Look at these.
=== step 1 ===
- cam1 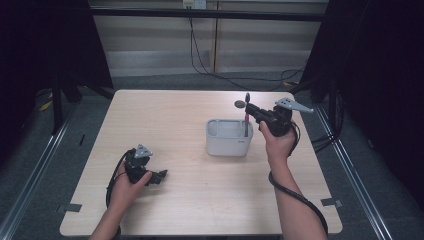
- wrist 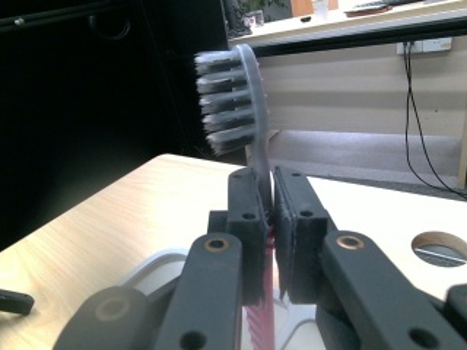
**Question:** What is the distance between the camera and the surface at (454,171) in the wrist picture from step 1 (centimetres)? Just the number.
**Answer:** 141

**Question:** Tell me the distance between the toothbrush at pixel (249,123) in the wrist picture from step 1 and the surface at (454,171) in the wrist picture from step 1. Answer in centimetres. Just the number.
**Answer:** 165

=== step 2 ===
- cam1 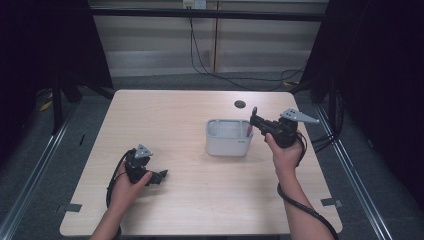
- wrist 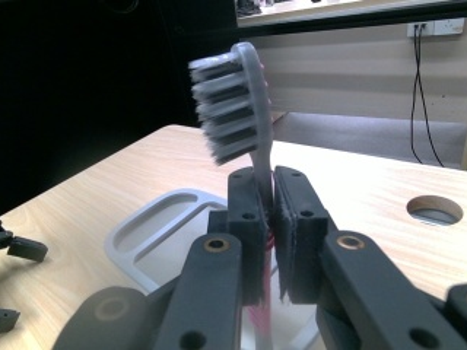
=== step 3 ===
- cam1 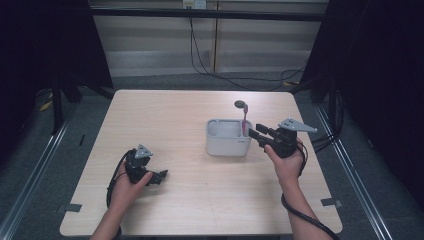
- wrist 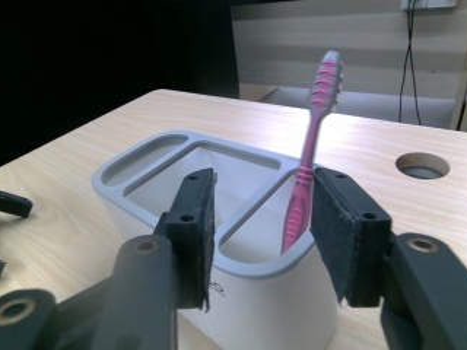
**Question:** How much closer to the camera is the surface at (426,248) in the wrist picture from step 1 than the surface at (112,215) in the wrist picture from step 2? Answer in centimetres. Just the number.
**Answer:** 12

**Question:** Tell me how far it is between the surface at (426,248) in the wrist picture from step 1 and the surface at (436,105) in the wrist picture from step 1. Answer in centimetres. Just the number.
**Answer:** 115

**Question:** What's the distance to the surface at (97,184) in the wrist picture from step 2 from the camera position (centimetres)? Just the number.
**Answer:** 54

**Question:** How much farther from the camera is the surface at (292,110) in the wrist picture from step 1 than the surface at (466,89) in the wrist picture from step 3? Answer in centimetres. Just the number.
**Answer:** 43

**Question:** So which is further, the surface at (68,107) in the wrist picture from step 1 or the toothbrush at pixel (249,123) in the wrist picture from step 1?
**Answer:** surface at (68,107) in the wrist picture from step 1

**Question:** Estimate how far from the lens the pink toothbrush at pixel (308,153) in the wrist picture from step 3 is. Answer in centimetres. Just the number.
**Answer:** 16

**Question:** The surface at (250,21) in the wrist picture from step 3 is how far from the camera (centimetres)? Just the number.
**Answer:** 160

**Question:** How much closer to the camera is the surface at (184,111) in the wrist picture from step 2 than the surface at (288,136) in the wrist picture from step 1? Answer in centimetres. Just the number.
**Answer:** 62

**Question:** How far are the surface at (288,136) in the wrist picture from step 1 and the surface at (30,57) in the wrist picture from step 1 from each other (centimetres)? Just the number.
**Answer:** 160

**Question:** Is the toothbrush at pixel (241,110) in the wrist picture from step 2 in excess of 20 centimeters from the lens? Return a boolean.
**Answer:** false

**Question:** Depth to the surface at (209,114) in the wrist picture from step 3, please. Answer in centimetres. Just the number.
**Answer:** 53

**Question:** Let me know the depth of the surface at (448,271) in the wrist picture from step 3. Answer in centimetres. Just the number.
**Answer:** 6

